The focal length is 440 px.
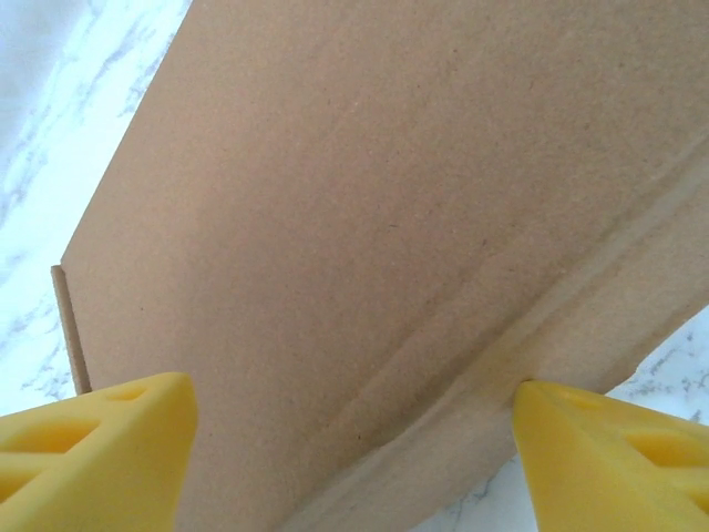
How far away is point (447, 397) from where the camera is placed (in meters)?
0.081

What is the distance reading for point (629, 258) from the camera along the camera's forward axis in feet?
0.246

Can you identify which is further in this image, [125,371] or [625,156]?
[125,371]

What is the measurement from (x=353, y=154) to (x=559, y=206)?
0.154ft

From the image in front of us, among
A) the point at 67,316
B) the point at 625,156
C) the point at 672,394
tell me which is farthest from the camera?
the point at 67,316

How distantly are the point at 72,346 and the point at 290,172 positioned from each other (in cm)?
13.4

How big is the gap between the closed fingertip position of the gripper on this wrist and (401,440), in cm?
1.3

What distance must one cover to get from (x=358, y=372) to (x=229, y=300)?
0.156 ft

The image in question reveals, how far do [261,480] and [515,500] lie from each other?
0.290 feet

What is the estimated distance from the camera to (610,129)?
0.068 m

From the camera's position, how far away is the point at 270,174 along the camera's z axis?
0.117m

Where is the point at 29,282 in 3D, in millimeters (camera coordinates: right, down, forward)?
(-240, 13, 318)

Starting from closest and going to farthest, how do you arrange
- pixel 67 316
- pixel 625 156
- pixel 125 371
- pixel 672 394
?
pixel 625 156, pixel 672 394, pixel 125 371, pixel 67 316

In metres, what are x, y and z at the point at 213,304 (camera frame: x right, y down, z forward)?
(-0.040, 0.011, 0.124)

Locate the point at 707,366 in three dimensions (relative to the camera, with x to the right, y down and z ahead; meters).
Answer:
(0.103, 0.030, 0.125)

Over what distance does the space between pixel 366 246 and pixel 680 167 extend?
0.183ft

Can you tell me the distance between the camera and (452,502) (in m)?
0.150

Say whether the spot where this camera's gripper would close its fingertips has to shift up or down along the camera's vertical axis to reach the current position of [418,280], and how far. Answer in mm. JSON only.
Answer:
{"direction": "up", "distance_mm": 26}

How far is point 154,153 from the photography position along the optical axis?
16.1cm

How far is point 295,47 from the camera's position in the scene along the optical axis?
119mm

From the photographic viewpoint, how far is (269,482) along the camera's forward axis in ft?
0.333

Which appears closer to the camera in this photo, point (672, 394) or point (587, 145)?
point (587, 145)

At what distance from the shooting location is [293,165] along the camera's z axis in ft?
0.367

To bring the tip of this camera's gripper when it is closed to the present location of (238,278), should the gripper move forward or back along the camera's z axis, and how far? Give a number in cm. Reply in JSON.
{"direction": "forward", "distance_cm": 2.3}

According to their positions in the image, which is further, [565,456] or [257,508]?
[257,508]

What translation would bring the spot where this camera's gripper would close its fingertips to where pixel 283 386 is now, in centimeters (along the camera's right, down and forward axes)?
(-1.8, -0.1, 0.7)

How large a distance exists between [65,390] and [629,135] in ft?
1.045
